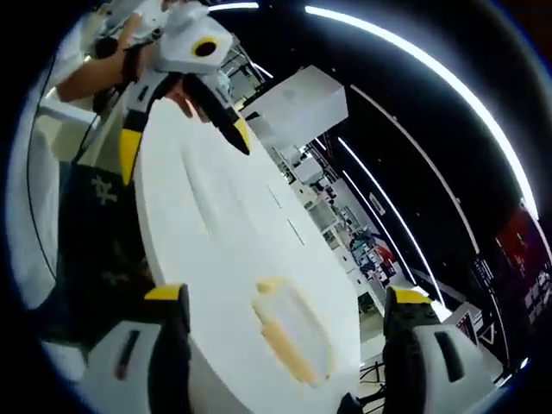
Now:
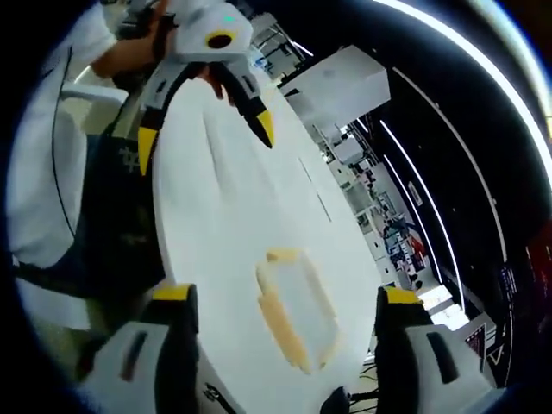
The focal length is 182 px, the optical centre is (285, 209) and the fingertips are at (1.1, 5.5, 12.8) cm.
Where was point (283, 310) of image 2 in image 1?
[285, 336]
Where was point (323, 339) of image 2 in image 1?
[323, 355]
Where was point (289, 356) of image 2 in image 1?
[297, 375]
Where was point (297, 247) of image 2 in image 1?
[281, 274]
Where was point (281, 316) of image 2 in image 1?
[284, 341]
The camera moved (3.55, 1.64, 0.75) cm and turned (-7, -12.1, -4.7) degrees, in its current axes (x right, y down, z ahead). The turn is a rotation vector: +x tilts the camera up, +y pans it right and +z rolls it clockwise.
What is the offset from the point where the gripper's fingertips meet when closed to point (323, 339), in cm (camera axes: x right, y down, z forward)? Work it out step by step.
Same point in image 1: (323, 355)
Lens distortion: too large to triangulate
Estimated depth ≈ 26.9 cm
Right of the camera ≈ 7.1 cm
Down from the camera ≈ 24.0 cm
Offset = (right, down, depth) − fingertips = (7.1, 24.0, 26.9) − (1.1, 5.5, 12.8) = (6.0, 18.5, 14.1) cm
Between the fingers? no
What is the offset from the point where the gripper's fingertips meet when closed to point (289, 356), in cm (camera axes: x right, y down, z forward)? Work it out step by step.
Same point in image 1: (297, 375)
Lens distortion: large, but it has little effect on this depth
Without the rotation = (297, 375) rotated by (7, 12.1, 4.7) degrees = (322, 344)
Parallax in x = 322 − 289 = 33 px
Pixels from centre = 322 − 285 = 37 px
Depth = (focal length × move right − pixels from centre × move ahead) ÷ parallax = (182 × 3.55 − 37 × 0.75) ÷ 33 = (646.1 − 27.75) ÷ 33 = 618.35 ÷ 33 = 18.7 cm
Right of the camera ≈ 0.6 cm
Down from the camera ≈ 20.0 cm
Offset = (right, down, depth) − fingertips = (0.6, 20.0, 18.7) − (1.1, 5.5, 12.8) = (-0.5, 14.5, 5.9) cm
Between the fingers? no
